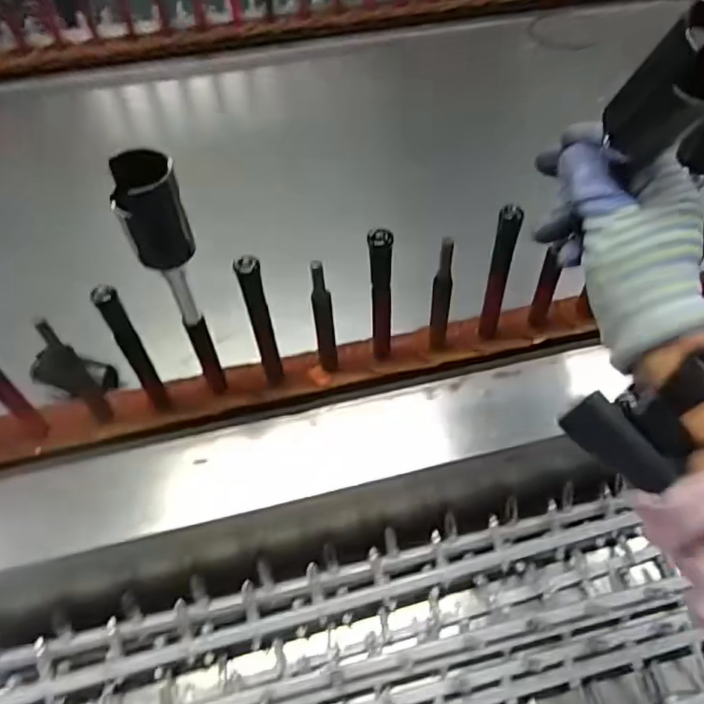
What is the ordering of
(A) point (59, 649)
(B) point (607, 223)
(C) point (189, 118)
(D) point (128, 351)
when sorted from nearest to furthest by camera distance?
(B) point (607, 223) → (D) point (128, 351) → (A) point (59, 649) → (C) point (189, 118)

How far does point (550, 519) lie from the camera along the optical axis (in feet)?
2.00

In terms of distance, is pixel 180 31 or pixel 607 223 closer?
pixel 607 223

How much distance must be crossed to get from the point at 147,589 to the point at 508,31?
952 millimetres

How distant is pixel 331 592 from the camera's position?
0.60 meters

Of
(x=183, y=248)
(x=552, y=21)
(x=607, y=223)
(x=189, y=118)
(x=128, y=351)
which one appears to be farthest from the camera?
(x=189, y=118)

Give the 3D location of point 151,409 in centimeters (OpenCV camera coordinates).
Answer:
(-17.5, 5.1, 52.6)

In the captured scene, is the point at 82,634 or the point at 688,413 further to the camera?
the point at 82,634

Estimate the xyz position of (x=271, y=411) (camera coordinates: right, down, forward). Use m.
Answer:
(-0.074, 0.055, 0.547)

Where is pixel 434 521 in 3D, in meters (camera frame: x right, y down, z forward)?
(0.085, 0.177, 0.603)

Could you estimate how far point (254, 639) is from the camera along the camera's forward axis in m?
0.57

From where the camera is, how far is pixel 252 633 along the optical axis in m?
0.57

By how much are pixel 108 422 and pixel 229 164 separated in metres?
0.68

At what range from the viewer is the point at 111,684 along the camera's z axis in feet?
1.81

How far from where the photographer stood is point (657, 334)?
12.11 inches

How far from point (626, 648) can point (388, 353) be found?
364mm

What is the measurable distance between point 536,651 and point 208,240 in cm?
87.8

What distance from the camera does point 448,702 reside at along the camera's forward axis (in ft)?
1.70

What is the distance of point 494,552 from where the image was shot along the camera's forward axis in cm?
60.0

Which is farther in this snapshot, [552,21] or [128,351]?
[552,21]

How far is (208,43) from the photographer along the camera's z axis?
96.8 centimetres

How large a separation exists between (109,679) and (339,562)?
0.782 feet

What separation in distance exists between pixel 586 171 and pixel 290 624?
0.48 m
